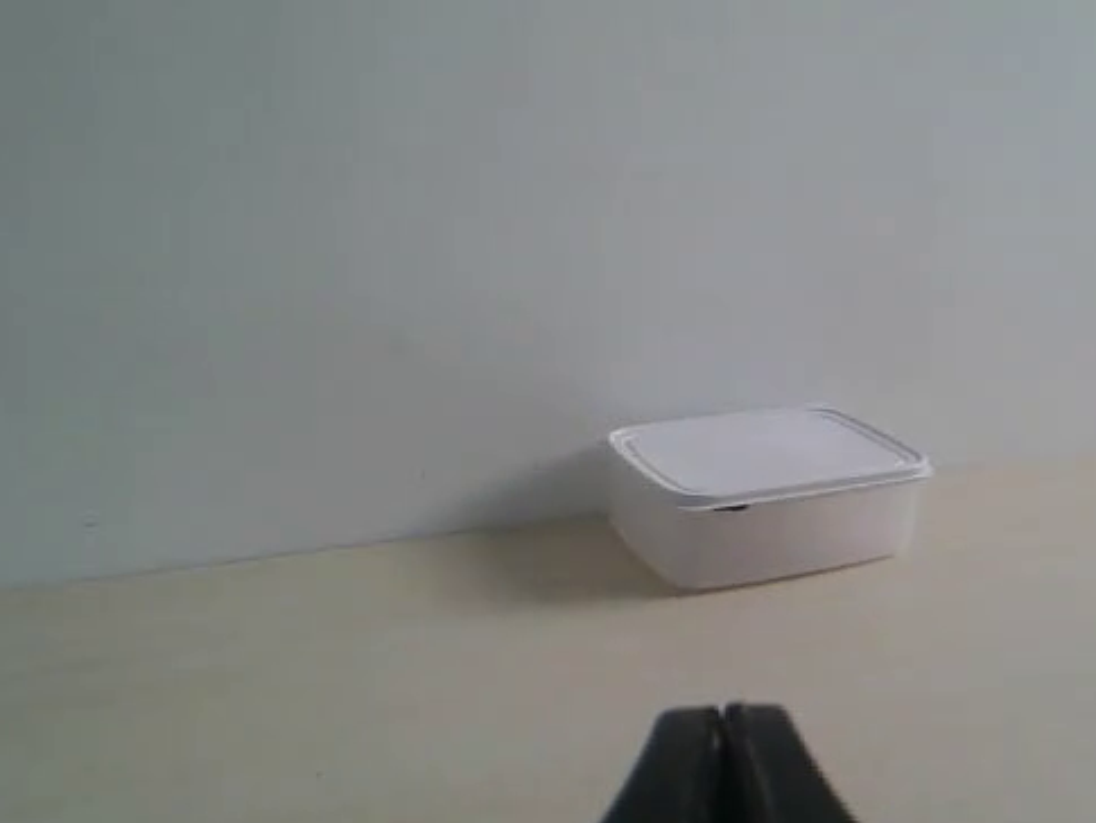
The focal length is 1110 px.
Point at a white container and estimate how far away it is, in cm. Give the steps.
Position in the image: (751, 496)
Opposite edges: (610, 514), (929, 475)
Span in pixels = sqrt((929 - 610)^2 + (514 - 475)^2) = 321 px
True span: about 20.0 cm
Distance from the camera = focal length * true span / span in pixels = 1110 * 20.0 / 321 = 69.2 cm
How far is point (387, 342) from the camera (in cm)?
63.4
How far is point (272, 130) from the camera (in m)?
0.562
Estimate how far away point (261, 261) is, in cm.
58.8
